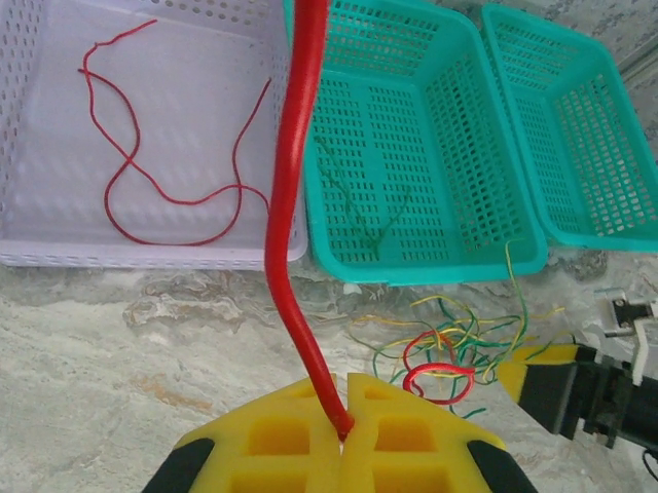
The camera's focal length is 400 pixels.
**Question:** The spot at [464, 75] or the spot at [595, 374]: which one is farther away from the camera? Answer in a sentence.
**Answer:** The spot at [464, 75] is deeper.

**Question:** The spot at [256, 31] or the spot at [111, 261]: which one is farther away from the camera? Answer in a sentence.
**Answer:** The spot at [256, 31] is deeper.

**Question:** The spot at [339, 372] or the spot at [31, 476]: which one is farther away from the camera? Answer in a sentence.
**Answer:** The spot at [339, 372] is deeper.

